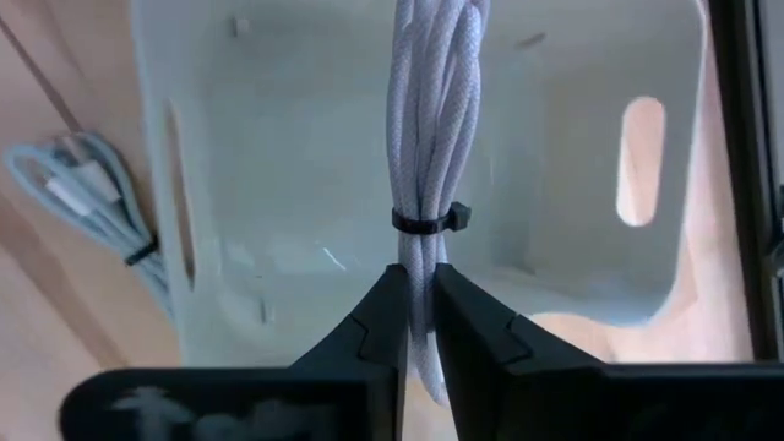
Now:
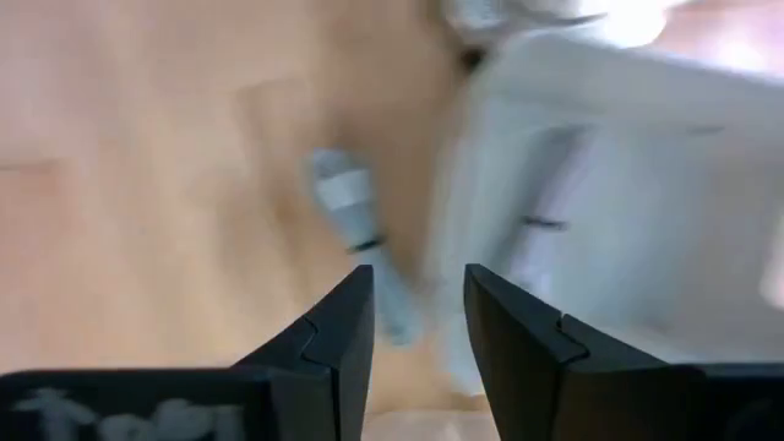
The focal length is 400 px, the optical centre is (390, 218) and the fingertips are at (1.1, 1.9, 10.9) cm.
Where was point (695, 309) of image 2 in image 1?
[560, 239]
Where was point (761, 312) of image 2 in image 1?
[621, 236]
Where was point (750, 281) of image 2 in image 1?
[604, 201]
